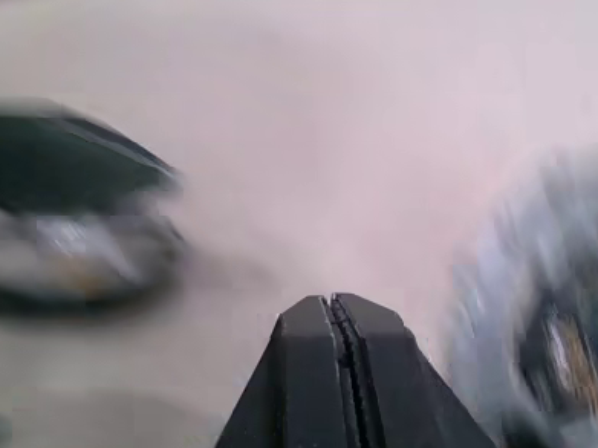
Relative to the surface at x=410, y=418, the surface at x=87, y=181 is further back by 8.8 cm.
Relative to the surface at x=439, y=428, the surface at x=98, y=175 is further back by 8.7 cm.
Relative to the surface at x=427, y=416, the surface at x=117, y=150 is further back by 8.3 cm.
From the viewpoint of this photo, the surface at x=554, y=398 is 14.8 cm away.
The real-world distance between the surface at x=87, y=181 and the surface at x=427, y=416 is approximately 11.5 cm.
